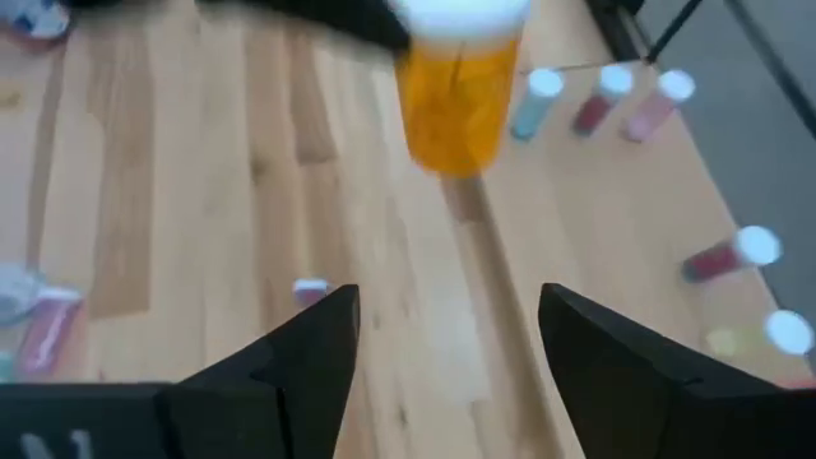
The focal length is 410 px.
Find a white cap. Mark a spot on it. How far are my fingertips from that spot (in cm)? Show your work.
Where the fingertips would meet: pixel (452, 301), depth ~ 10.9 cm
White cap: pixel (757, 246), depth ~ 26.8 cm
Forward = object depth - fingertip depth = 26.8 - 10.9 = 15.9 cm
Right of the fingertips ~ 21.7 cm
Down from the fingertips ~ -0.9 cm
Total distance = sqrt(forward**2 + right**2 + down**2) = sqrt(15.9**2 + 21.7**2 + (-0.9)**2) = 26.9 cm
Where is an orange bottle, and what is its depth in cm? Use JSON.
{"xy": [457, 65], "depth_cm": 11.8}
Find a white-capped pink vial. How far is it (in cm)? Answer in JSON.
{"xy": [672, 91], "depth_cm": 31.5}
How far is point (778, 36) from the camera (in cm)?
168.3
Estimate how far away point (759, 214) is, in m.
1.329
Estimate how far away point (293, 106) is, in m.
0.419
